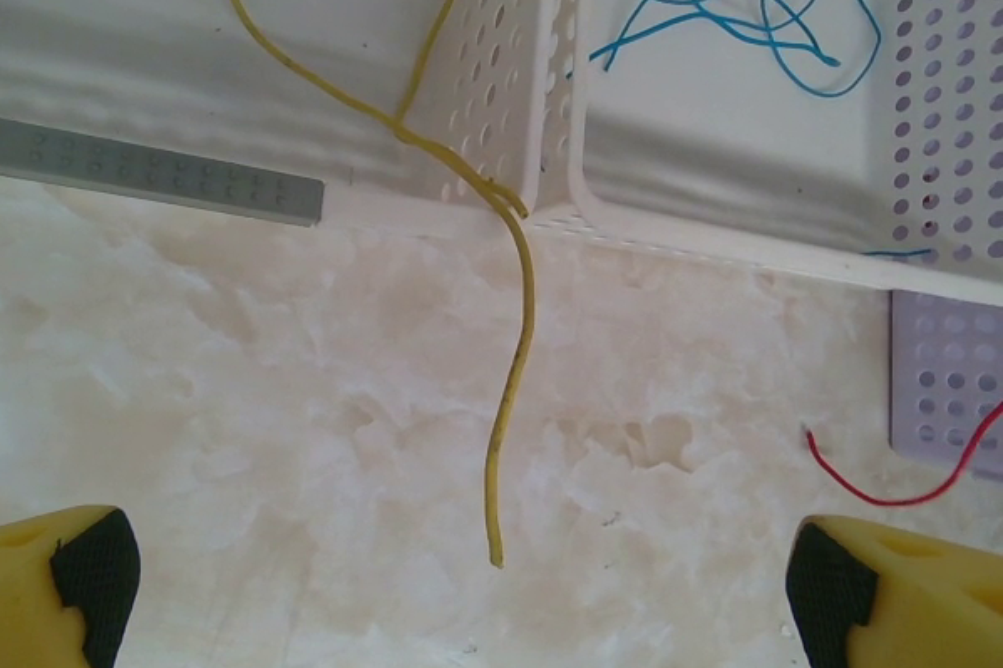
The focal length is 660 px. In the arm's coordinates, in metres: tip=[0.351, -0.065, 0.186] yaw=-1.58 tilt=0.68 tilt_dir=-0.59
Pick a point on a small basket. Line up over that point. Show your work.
Small basket: at (501, 47)
Going straight down, the gripper lands at: (276, 434)
Offset right in the image ≈ 0.067 m
Offset up in the image ≈ 0.142 m
Image right, in the arm's axes = (cos(yaw), sin(yaw)) = (cos(-1.58), sin(-1.58)) = (-0.009, -1.000)
Image up, in the arm's axes = (-sin(yaw), cos(yaw)) = (1.000, -0.009)
Move = offset right · image right + offset up · image up = 0.067 · (-0.009, -1.000) + 0.142 · (1.000, -0.009) = (0.141, -0.068) m
Goal = tip + move = (0.351, -0.065) + (0.141, -0.068) = (0.492, -0.133) m
Length of the move = √(0.141² + (-0.068)²) = 0.157 m
Lined up before the move (within 0.02 m)? 0.157 ≥ 0.02, so no
